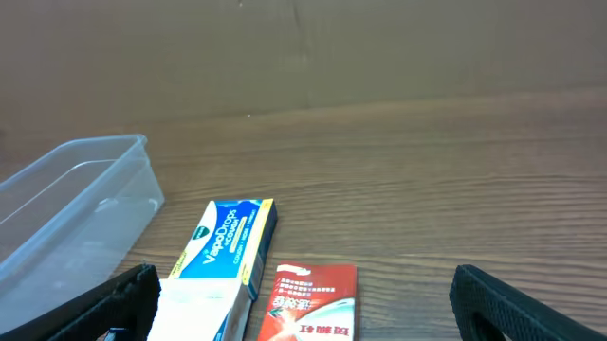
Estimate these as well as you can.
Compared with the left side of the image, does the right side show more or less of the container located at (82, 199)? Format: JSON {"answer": "less"}
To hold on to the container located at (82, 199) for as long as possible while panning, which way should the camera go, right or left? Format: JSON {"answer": "left"}
